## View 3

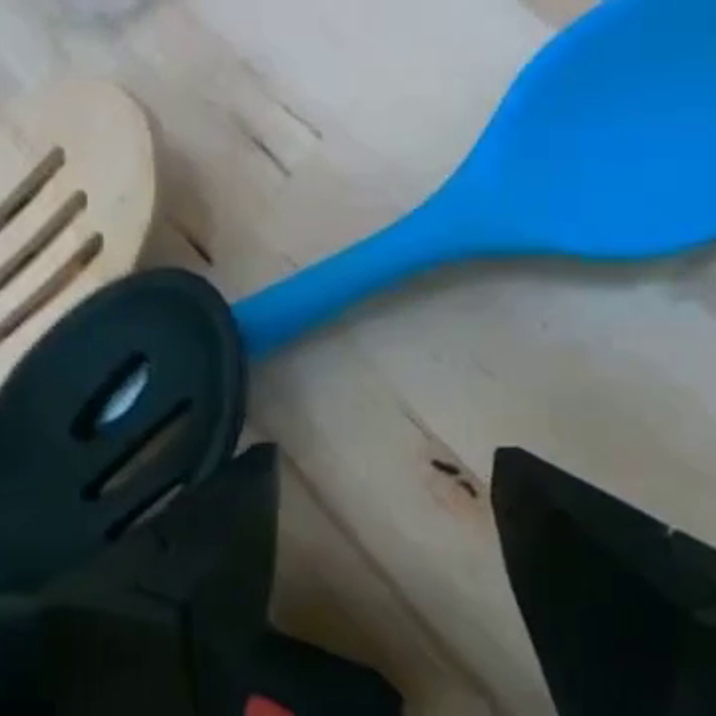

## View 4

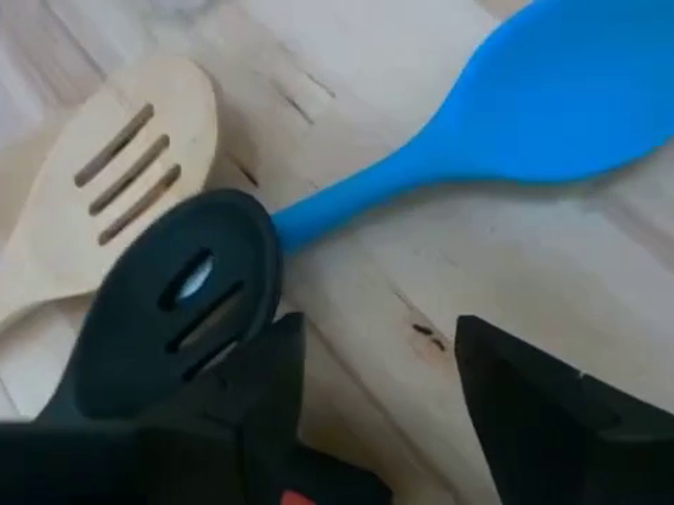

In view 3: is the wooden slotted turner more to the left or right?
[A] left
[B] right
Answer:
[A]
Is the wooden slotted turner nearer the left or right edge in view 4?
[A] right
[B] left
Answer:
[B]
